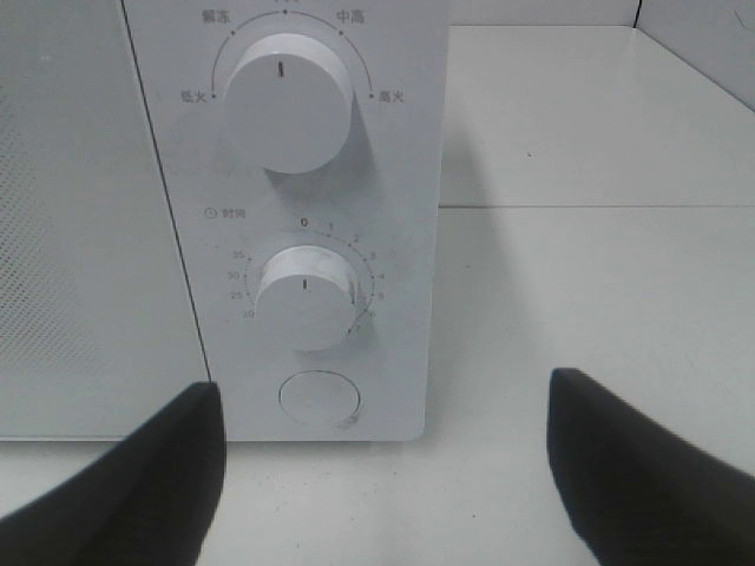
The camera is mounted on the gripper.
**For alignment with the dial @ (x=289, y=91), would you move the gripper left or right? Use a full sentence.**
With respect to the fingers, the dial @ (x=289, y=91) is located on the left.

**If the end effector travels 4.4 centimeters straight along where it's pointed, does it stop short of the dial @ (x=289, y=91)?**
yep

